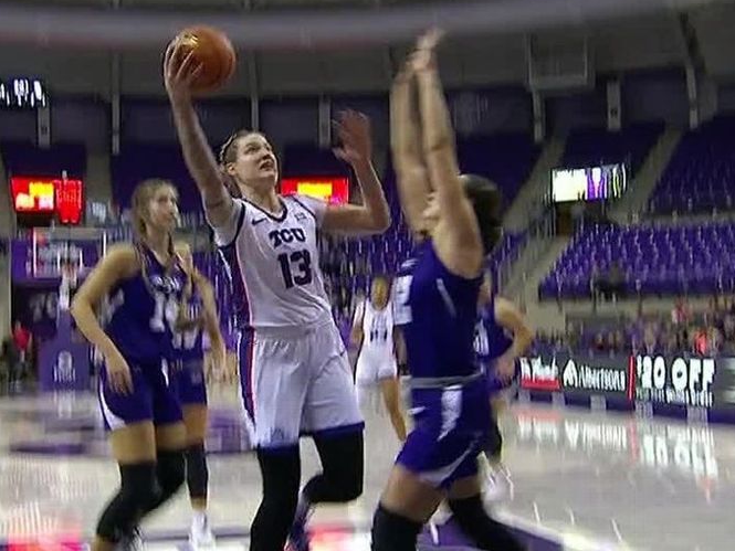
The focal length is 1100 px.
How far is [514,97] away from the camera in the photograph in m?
33.3

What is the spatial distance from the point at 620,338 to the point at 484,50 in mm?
14237

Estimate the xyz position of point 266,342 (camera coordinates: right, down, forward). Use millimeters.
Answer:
(-382, 255, 4146)

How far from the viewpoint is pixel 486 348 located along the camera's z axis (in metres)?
7.98

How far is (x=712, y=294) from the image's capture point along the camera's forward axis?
81.4 ft

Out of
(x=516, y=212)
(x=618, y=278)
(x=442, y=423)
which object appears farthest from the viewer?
(x=516, y=212)

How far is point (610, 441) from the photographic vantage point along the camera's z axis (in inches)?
488

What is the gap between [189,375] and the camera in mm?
5362

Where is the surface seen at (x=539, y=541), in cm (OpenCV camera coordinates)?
(99, 153, 643)

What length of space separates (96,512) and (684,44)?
26621 mm

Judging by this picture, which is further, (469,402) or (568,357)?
(568,357)

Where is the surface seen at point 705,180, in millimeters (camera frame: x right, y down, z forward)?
(8824, -2497, 29349)

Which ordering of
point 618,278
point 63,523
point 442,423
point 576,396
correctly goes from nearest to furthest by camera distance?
point 442,423 → point 63,523 → point 576,396 → point 618,278

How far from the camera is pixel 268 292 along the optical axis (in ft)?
13.6

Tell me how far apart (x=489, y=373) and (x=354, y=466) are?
3245mm

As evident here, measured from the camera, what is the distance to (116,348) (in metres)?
4.75

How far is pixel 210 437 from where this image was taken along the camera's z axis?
12.8 m

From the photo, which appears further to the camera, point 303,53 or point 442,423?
point 303,53

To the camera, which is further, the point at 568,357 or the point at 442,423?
the point at 568,357

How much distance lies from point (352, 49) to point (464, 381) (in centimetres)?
2883

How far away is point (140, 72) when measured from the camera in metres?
33.1

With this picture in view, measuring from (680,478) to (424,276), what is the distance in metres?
6.39

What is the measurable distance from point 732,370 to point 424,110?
12.1 m
